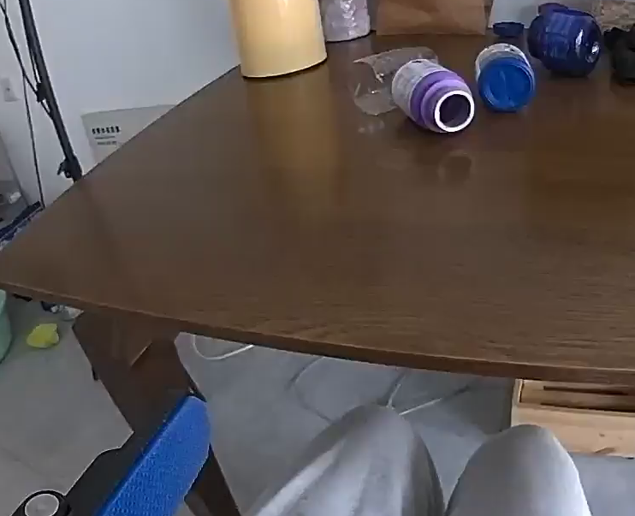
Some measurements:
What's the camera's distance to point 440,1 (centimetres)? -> The camera is 82.4 centimetres from point 440,1.
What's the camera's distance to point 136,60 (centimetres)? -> The camera is 125.6 centimetres from point 136,60.
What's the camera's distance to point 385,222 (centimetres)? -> The camera is 40.2 centimetres from point 385,222.
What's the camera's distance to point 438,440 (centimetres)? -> The camera is 102.6 centimetres from point 438,440.
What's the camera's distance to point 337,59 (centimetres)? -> The camera is 81.9 centimetres from point 337,59.
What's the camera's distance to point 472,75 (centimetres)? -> The camera is 64.9 centimetres from point 472,75.
